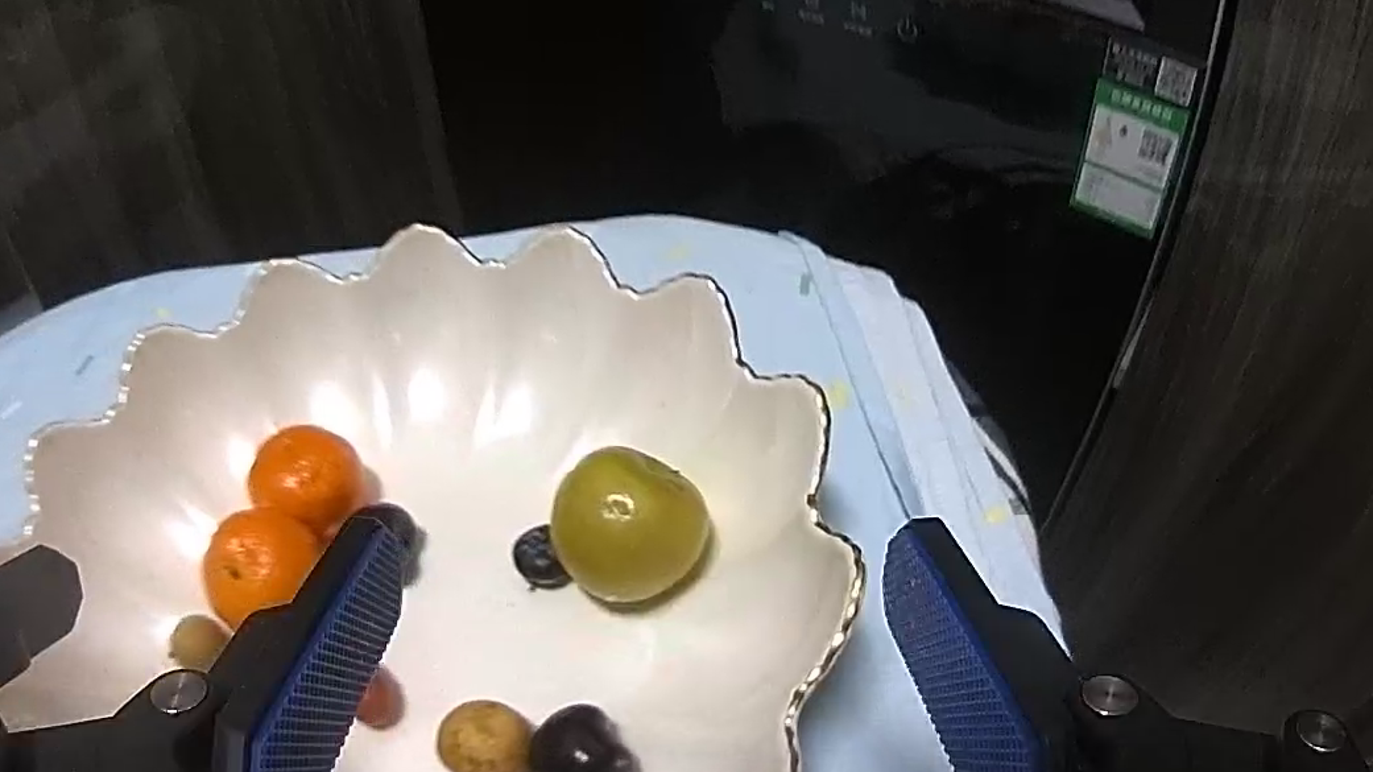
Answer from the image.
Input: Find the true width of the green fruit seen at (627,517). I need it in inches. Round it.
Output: 2 in
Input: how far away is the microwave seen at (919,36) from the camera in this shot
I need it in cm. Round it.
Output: 36 cm
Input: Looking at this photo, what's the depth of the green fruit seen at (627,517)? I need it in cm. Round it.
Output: 23 cm
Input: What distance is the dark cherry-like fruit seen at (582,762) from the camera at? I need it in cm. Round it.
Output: 19 cm
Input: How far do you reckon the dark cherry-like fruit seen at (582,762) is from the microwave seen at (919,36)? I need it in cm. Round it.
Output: 33 cm
